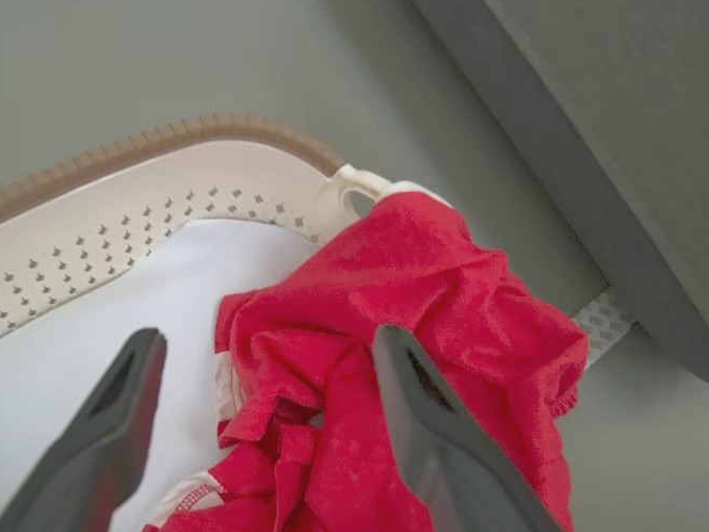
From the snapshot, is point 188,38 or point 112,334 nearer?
point 112,334

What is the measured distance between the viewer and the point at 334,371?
274 mm

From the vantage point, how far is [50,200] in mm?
212

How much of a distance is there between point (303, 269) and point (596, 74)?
0.810 feet

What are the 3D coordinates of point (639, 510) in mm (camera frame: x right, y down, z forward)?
(233, 202, 455)

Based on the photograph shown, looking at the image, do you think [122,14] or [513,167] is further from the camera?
[513,167]

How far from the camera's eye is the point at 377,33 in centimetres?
52.8

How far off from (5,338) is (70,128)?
0.191 meters

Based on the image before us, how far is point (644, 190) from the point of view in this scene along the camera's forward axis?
1.280 feet

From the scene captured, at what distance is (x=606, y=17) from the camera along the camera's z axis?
0.360 meters

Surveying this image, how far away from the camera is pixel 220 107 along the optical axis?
0.430 m

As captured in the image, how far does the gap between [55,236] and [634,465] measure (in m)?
0.482

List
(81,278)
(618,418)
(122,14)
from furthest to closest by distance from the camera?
(618,418) → (122,14) → (81,278)

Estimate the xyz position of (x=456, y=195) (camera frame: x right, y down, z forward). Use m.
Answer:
(0.089, -0.062, 0.492)

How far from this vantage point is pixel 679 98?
0.348 meters

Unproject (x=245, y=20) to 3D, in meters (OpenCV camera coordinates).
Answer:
(-0.098, -0.223, 0.474)

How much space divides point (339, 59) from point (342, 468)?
1.265 ft

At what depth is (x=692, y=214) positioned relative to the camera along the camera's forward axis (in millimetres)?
372

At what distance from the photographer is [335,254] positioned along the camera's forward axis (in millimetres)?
266

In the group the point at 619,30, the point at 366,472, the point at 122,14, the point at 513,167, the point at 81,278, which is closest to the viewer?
the point at 366,472

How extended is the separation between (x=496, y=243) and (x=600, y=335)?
0.411ft

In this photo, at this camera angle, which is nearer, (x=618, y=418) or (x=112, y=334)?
(x=112, y=334)

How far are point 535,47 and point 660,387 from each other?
0.321 meters
